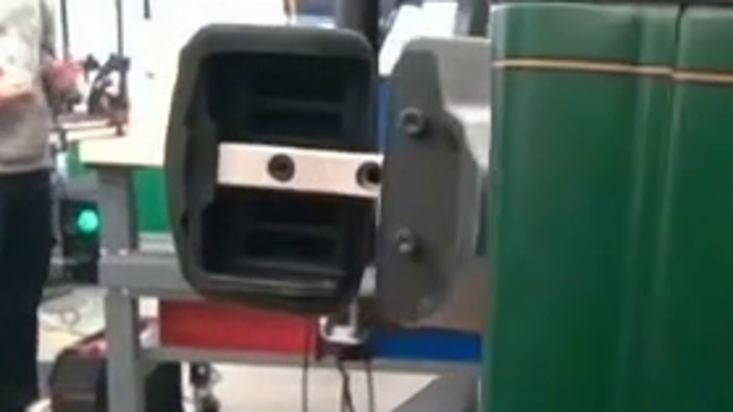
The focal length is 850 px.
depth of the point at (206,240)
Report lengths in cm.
Looks like 20.0 centimetres.

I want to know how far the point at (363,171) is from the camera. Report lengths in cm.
18.3 centimetres or so.

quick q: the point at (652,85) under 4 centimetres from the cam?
No.

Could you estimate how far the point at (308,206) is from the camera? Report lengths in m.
Maybe 0.194 metres.

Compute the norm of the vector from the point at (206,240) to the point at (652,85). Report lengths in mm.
140 millimetres or so.

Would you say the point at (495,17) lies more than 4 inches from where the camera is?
No.

